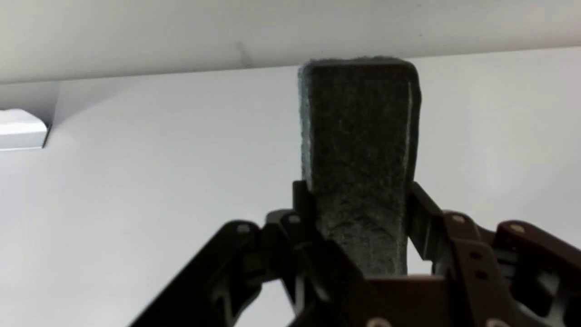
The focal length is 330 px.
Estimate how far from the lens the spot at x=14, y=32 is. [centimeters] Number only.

50.7

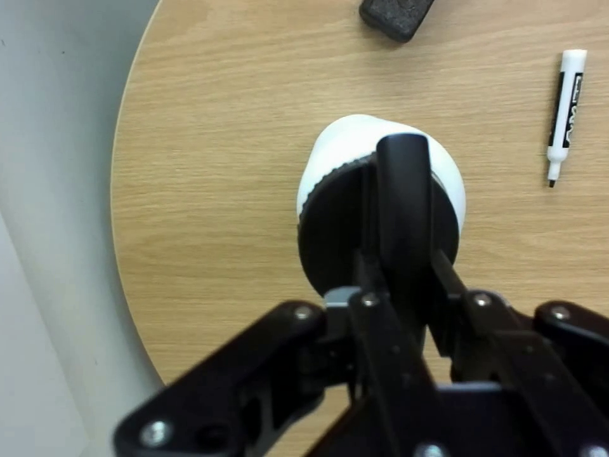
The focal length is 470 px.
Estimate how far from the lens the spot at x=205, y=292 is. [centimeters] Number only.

47.3

